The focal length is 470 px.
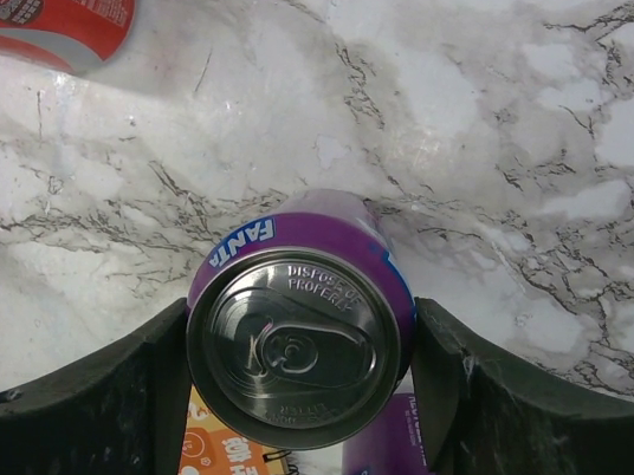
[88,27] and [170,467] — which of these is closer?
[170,467]

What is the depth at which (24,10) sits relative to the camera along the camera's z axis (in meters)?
0.152

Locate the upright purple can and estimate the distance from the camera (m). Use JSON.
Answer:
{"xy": [291, 359], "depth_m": 0.116}

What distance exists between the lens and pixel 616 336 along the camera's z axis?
22.3cm

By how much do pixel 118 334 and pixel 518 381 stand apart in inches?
8.50

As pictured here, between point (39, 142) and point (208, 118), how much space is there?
85 mm

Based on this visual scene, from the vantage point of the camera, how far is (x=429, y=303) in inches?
5.26

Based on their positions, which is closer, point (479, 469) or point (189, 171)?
point (479, 469)

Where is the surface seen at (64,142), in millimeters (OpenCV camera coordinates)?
(-122, -46, 227)

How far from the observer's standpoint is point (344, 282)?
112 millimetres

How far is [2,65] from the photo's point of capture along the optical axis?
0.223 meters

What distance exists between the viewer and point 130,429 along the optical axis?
8.7 centimetres

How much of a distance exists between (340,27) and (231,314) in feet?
0.491

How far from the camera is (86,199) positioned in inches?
9.12

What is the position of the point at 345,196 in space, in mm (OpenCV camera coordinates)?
(13, -18, 210)

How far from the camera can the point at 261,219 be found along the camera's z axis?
0.406 feet

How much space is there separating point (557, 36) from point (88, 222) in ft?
0.776

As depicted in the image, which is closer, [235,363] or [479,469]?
[479,469]
